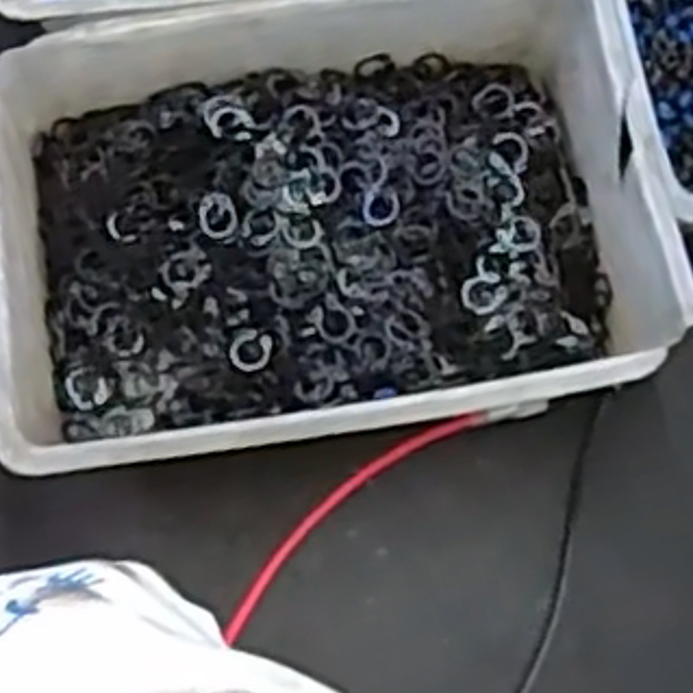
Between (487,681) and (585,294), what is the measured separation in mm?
125

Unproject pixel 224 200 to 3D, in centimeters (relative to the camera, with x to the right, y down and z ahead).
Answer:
(-4.0, -4.7, 43.1)

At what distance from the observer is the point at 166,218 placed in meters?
0.43

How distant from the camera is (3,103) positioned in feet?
1.34

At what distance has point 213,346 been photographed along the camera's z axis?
42.8 cm

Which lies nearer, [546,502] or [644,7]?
[546,502]

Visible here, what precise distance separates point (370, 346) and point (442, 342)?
2.2 centimetres

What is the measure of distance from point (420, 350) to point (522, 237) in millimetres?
53

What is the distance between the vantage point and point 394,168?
0.44 metres

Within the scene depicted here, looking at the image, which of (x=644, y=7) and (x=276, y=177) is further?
(x=644, y=7)

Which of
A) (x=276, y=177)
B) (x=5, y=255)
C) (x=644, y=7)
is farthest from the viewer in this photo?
(x=644, y=7)

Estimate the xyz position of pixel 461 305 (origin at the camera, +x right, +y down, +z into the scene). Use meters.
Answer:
(0.036, -0.013, 0.429)

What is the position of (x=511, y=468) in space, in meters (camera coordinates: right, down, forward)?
(0.051, 0.038, 0.433)

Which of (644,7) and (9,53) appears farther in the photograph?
(644,7)

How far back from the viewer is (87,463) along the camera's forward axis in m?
0.37

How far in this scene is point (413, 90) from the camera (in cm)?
45.3

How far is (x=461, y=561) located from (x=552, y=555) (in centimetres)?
2.8

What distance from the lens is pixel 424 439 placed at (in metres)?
0.43

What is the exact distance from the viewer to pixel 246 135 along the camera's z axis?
1.425 ft

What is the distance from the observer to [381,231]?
43.3 centimetres

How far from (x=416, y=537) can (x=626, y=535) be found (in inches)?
2.58

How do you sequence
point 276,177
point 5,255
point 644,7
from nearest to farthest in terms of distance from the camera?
point 5,255 → point 276,177 → point 644,7

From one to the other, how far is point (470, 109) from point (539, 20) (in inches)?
1.46
